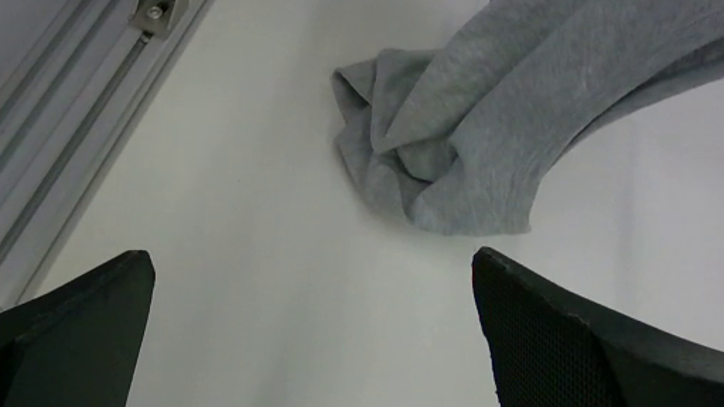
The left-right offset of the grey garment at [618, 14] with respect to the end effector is 16.3 cm right.
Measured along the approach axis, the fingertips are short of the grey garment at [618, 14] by 17.7 cm.
